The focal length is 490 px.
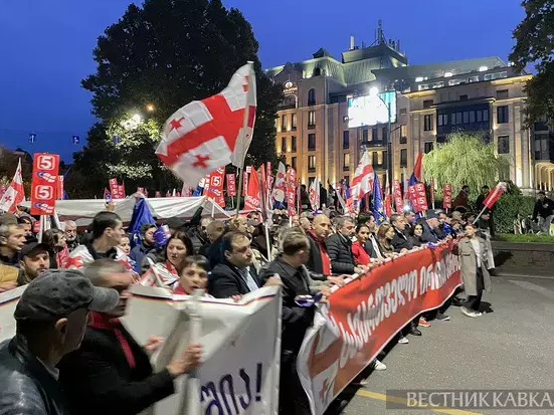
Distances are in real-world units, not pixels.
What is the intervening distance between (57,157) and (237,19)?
1141 inches

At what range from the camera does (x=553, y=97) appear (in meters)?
15.4

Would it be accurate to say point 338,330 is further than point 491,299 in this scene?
No

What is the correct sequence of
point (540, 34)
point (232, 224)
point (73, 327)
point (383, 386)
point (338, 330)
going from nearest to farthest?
point (73, 327) < point (338, 330) < point (383, 386) < point (232, 224) < point (540, 34)

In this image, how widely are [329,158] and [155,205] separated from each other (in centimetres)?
5731

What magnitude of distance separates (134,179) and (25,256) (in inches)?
1102

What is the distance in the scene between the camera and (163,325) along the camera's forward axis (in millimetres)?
2928

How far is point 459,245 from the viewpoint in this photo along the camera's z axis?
30.5ft

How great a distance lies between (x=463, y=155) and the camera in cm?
4102

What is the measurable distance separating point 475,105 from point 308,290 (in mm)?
59716

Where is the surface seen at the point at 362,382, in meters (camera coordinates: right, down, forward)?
(0.94, 1.92, 5.42)

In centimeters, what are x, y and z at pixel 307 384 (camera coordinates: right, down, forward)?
(23, 135, 375)

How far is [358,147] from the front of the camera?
2694 inches

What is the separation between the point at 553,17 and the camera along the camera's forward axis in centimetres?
1490

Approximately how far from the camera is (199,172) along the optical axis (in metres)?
5.65

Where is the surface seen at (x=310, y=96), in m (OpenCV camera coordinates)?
(4.94, -16.48, 73.48)

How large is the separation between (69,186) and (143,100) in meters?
26.0

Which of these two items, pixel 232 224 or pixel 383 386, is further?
pixel 232 224

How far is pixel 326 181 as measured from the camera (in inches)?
2816

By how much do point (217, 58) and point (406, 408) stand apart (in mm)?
30809

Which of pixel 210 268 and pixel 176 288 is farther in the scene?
pixel 210 268

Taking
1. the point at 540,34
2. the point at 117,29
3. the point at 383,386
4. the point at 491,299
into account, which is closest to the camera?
the point at 383,386

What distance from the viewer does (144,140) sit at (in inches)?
1198
